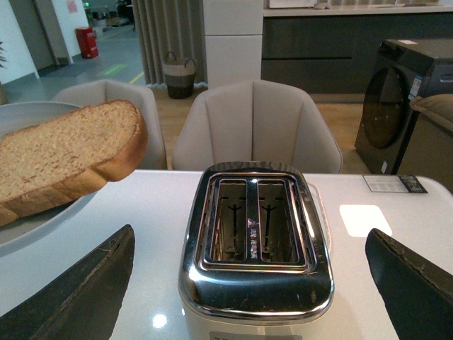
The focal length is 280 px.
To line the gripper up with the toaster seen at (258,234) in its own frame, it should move 26 mm right and 137 mm down.
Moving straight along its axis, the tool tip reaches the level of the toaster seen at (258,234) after 152 mm.
